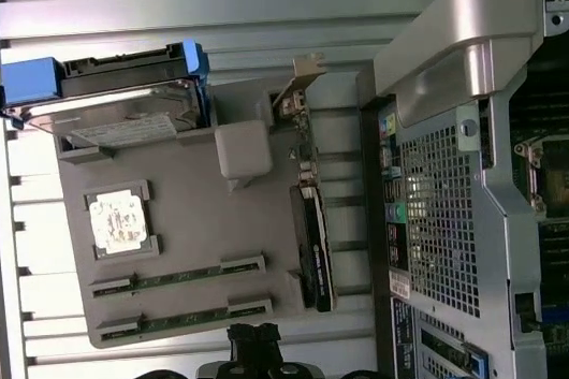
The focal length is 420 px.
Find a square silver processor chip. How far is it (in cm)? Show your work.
Position in the image: (117, 214)
Endpoints: (113, 192), (123, 252)
Span in pixels = sqrt((123 - 113)^2 + (252 - 192)^2) = 61 px
True span: about 5.0 cm
Depth = focal length * true span / span in pixels = 420 * 5.0 / 61 = 34.4 cm
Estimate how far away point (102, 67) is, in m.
0.214
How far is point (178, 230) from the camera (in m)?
0.362
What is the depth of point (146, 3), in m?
0.370
